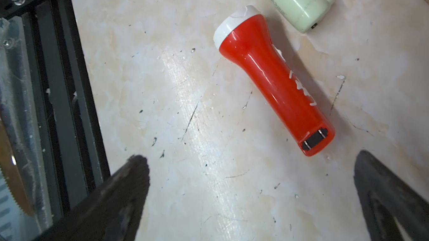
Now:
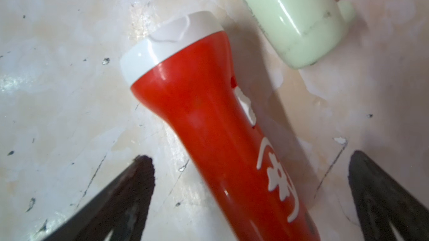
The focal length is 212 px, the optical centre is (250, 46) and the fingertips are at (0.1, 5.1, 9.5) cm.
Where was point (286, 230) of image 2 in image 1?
[309, 112]
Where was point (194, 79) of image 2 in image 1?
[250, 38]
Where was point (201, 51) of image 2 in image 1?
[252, 23]
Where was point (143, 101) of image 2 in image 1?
[225, 54]
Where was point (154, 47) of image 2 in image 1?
[231, 22]
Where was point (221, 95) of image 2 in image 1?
[265, 46]
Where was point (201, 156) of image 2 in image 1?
[258, 76]
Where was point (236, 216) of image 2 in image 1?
[281, 105]
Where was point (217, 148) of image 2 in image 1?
[266, 70]
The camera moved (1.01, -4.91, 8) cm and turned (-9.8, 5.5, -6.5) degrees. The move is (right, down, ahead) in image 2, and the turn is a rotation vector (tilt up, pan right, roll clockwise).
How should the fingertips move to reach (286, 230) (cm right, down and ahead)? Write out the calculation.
In image 1: (309, 112)
Lens distortion: small
With the camera's turn undone = (309, 112) rotated by (9.8, -5.5, 6.5) degrees = (280, 78)
Disparity in y = 78 - 230 = -152 px
Pixels from centre = 78 - 46 = 32 px
Depth = (focal length · move down - pixels from centre · move ahead) / disparity = (212 · (-4.91) - 32 · 8) / (-152) = (-1040.92 - 256) / (-152) = -1296.92 / (-152) = 8.5 cm
Right of the camera ≈ 1.5 cm
Down from the camera ≈ 6.9 cm
From the fingertips = (right, down, depth) - fingertips = (1.5, 6.9, 8.5) - (0.1, 5.1, 9.5) = (1.4, 1.8, -1.0) cm
Between the fingers? maybe
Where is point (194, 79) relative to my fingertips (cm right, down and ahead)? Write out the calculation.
In image 1: (250, 38)
Lens distortion: small
With the camera's turn undone = (250, 38) rotated by (9.8, -5.5, 6.5) degrees = (232, 0)
Disparity in y = 0 - 79 = -79 px
Pixels from centre = 0 - 46 = -46 px
Depth = (focal length · move down - pixels from centre · move ahead) / disparity = (212 · (-4.91) - (-46) · 8) / (-79) = (-1040.92 - (-368)) / (-79) = -672.92 / (-79) = 8.5 cm
Right of the camera = (x - centre x) · depth / focal length = (194 - 250) · 8.5 / 212 = -2.2 cm
Down from the camera = (y - centre y) · depth / focal length = (79 - 46) · 8.5 / 212 = 1.3 cm
From the fingertips = (right, down, depth) - fingertips = (-2.2, 1.3, 8.5) - (0.1, 5.1, 9.5) = (-2.3, -3.8, -1.0) cm
Between the fingers? no
